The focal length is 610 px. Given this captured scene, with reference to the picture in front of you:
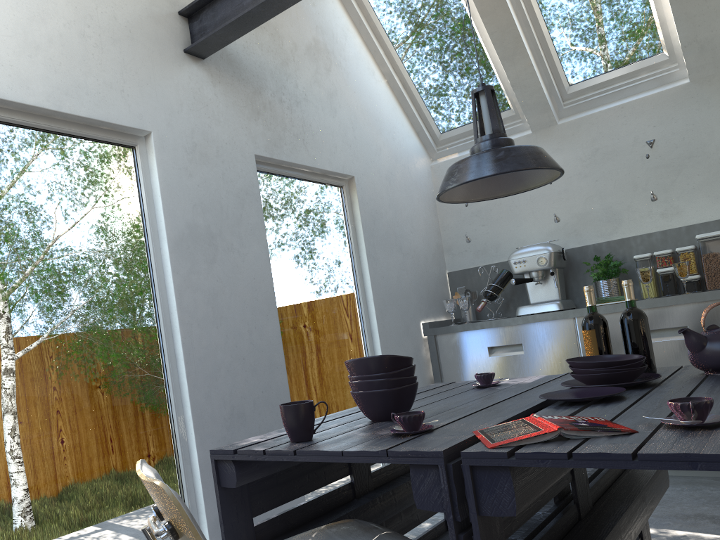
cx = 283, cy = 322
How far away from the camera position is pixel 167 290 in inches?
111

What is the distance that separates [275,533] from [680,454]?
1275 millimetres

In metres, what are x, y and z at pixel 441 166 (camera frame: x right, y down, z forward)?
(1.28, -1.26, 4.94)

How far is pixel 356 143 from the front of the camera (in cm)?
418

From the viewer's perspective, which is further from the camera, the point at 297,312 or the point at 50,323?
the point at 297,312

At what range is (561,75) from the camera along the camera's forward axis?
13.9 ft

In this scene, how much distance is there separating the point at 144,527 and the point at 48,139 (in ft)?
5.67

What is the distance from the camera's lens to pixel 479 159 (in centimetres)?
201

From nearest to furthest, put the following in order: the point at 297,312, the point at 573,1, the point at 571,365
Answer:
the point at 571,365 < the point at 297,312 < the point at 573,1

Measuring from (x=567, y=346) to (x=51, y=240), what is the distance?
311 cm

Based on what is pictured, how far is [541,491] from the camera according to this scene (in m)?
1.40

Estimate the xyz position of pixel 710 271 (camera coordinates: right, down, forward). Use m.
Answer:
(2.59, -0.31, 3.73)

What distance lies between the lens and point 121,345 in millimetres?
2655

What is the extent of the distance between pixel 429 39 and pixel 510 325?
6.91 ft

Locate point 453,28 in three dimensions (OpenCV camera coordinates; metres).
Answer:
(1.20, -2.04, 4.27)

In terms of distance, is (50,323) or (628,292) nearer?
(628,292)

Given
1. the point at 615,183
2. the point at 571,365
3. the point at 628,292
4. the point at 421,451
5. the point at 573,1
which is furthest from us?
the point at 615,183

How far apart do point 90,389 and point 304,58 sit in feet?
8.28

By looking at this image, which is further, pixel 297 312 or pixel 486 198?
pixel 297 312

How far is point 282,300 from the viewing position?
3.48 m

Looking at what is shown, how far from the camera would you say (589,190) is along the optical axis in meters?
4.26

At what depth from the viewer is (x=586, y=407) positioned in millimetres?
1729

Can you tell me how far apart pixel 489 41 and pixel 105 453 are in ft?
11.9
